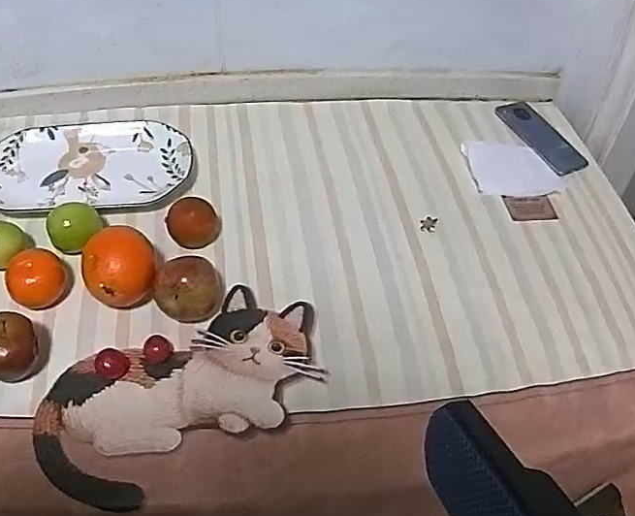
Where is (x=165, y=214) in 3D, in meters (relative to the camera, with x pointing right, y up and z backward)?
(-0.177, 0.050, -0.683)

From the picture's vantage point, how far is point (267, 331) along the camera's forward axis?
596mm

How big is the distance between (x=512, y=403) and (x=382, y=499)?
16.4 cm

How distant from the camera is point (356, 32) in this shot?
80.0 centimetres

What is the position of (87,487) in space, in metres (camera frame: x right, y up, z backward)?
(-0.190, -0.202, -0.464)

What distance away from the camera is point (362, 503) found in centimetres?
51.0

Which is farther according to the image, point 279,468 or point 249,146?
point 249,146

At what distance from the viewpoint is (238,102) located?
0.84 metres

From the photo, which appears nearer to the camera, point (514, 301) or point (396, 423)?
point (396, 423)

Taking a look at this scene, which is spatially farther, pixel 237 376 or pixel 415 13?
pixel 415 13

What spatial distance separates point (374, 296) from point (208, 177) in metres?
0.26

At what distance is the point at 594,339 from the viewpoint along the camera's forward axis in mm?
638

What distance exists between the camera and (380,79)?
0.86m

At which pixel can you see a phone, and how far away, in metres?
(542, 137), 0.862 metres

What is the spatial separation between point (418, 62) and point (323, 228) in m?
0.34

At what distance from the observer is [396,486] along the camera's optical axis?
1.668 ft

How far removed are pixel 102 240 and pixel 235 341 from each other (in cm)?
16.6

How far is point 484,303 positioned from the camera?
0.65 metres
